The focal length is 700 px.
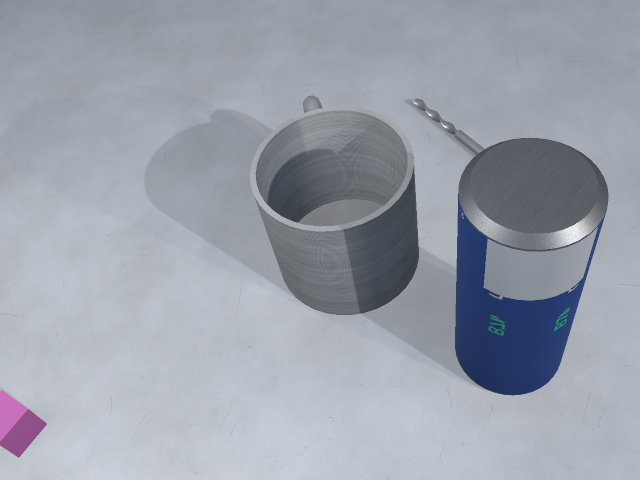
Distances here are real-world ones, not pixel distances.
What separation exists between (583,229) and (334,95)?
0.280 metres

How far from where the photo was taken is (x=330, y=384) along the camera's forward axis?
36.4 centimetres

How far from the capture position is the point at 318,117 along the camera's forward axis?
37.2 centimetres

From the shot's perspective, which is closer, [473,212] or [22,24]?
[473,212]

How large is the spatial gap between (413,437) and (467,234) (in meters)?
0.128

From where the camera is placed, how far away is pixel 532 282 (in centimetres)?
25.8

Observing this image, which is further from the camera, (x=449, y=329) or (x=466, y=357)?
(x=449, y=329)

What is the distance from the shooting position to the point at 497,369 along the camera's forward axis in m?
0.322

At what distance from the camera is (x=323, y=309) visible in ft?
1.268

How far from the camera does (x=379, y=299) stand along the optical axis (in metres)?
0.380

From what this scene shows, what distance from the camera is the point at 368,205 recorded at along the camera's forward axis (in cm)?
42.4

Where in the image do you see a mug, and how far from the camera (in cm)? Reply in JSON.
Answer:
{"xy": [339, 188], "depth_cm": 42.0}

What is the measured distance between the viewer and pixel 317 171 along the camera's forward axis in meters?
0.404

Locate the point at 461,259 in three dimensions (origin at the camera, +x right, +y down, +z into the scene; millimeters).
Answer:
(57, 8, 281)

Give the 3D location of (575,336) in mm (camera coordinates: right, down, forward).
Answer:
(132, 50, 359)

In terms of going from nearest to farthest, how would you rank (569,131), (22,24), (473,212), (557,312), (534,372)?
(473,212) → (557,312) → (534,372) → (569,131) → (22,24)

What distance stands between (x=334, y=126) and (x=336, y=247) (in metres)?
0.079

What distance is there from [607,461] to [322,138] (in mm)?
215
